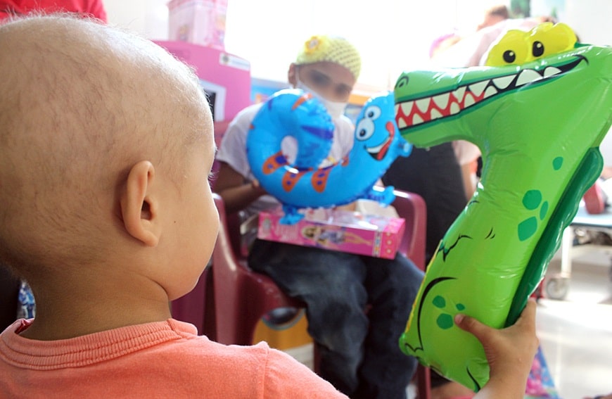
Estimate the camera's range to the blue dinosaur balloon at pixel (316, 148).
1: 0.91 meters
2: 1.79 meters
2
Give the true size of the blue dinosaur balloon at pixel (316, 148) along its longest axis.
1: 0.34 meters
2: 0.49 meters
1
please estimate depth for the printed doll box at pixel (336, 231)
1: 13.15 meters
2: 1.74 meters
3: 3.42 meters
4: 6.70 meters
2
Tell me how long the printed doll box at pixel (336, 231) is, end to end.
1: 0.56 meters
2: 0.30 meters
3: 0.16 meters
2
